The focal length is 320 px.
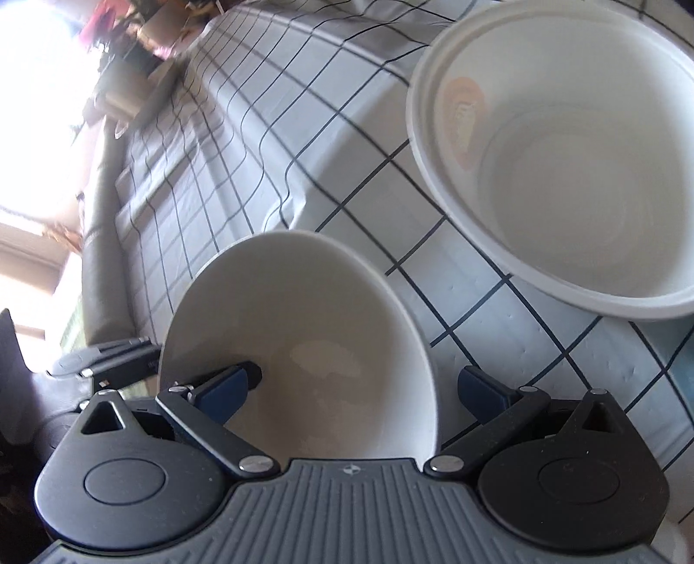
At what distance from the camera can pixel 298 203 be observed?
19.8 centimetres

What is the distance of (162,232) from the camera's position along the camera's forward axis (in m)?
0.315

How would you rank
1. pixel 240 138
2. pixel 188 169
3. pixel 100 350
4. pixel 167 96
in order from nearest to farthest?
pixel 100 350 < pixel 240 138 < pixel 188 169 < pixel 167 96

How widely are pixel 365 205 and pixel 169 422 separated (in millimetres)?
163

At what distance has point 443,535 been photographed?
37 millimetres

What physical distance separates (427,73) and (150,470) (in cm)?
17.9

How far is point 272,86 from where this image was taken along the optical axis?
0.762 feet

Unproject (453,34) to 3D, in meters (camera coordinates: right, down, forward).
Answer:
(0.051, -0.131, 0.119)

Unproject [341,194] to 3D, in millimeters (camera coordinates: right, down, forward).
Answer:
(-7, -62, 195)

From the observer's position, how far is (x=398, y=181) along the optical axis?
190 millimetres

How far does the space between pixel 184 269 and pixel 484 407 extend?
0.910ft

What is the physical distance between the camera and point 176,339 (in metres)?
0.147

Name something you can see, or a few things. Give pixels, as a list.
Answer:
- bowl (303,339)

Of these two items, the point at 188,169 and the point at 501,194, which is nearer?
the point at 501,194

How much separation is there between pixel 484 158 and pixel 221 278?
0.167 m

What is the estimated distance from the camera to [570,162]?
0.157m

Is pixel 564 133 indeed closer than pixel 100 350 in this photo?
Yes

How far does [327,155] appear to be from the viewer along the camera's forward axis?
188 mm
